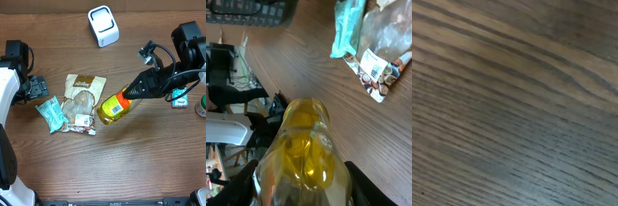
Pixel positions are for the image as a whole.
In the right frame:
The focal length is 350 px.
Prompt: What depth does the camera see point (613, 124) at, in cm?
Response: around 15.8 cm

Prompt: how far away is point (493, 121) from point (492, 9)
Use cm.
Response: around 5.4 cm

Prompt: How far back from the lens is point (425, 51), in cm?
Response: around 18.4 cm

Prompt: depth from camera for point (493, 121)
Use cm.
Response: around 18.1 cm

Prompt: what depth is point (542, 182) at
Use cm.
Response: around 18.0 cm

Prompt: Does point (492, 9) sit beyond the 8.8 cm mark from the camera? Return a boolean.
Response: true

